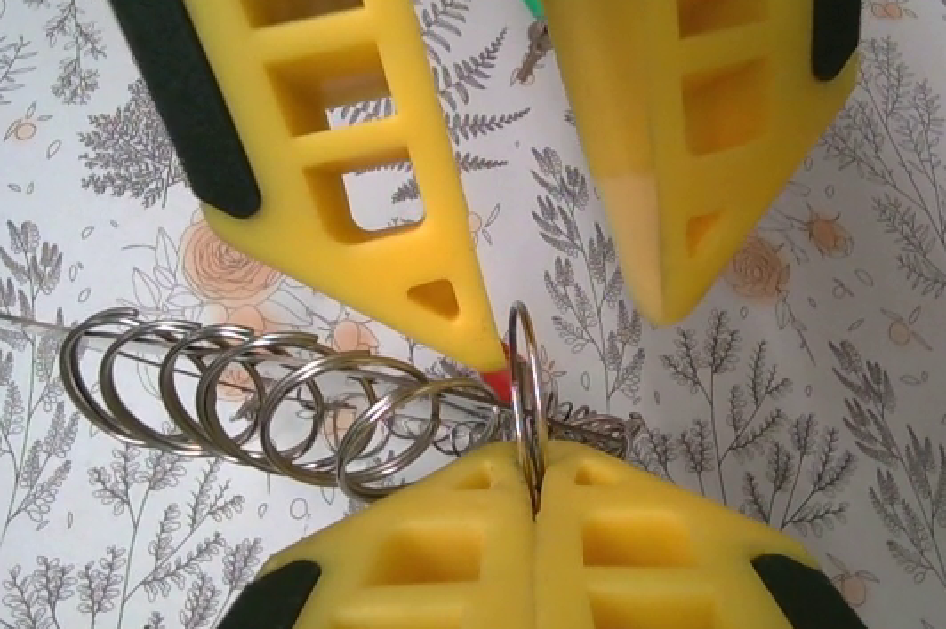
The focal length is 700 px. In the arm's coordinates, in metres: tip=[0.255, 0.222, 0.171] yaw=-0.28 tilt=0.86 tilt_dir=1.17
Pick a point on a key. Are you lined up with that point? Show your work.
Key: at (532, 55)
Spot straight below the gripper: (465, 505)
Gap right in the image ≈ 0.026 m
Gap up in the image ≈ 0.187 m
Image right, in the arm's axes = (cos(yaw), sin(yaw)) = (cos(-0.28), sin(-0.28)) = (0.961, -0.276)
Image up, in the arm's axes = (-sin(yaw), cos(yaw)) = (0.276, 0.961)
Move = gap right × image right + gap up × image up = 0.026 × (0.961, -0.276) + 0.187 × (0.276, 0.961) = (0.077, 0.173) m
New position = tip + move = (0.255, 0.222) + (0.077, 0.173) = (0.332, 0.395) m
Distance to move = √(0.077² + 0.173²) = 0.189 m
Lined up (within 0.02 m)? 0.189 ≥ 0.02, so no
